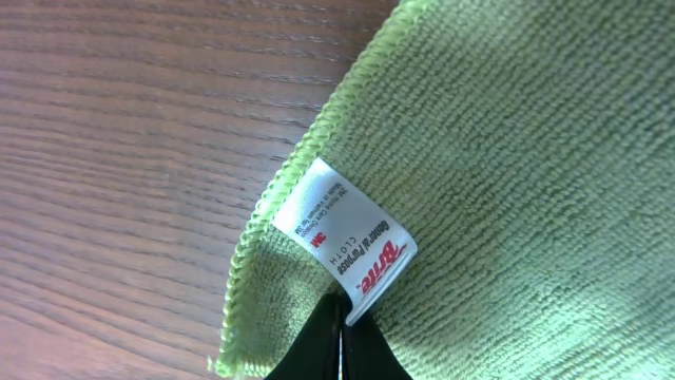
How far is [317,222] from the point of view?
3.27 inches

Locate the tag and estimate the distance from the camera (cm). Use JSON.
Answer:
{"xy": [343, 238], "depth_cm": 8.1}

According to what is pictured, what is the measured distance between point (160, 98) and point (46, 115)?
0.042 metres

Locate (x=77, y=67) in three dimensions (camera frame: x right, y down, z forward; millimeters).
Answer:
(-72, -34, 93)

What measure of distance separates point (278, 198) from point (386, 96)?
0.116 feet

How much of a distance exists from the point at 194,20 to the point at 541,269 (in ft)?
0.318

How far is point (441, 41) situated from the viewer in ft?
0.217

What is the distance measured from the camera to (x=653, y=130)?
6.2 cm

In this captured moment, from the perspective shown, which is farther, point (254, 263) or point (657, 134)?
point (254, 263)

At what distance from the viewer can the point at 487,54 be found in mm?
65

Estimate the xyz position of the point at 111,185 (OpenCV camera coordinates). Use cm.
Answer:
(-6.9, -0.2, 10.3)

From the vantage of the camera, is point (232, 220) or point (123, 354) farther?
point (123, 354)

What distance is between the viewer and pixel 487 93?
2.63 inches

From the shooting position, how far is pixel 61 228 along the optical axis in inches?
4.53

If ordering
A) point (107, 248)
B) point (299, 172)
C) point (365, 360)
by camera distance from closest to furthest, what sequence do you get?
point (365, 360)
point (299, 172)
point (107, 248)

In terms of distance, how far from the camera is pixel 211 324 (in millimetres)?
111

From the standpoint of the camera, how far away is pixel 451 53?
6.6 cm

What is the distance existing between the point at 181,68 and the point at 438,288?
0.271 ft
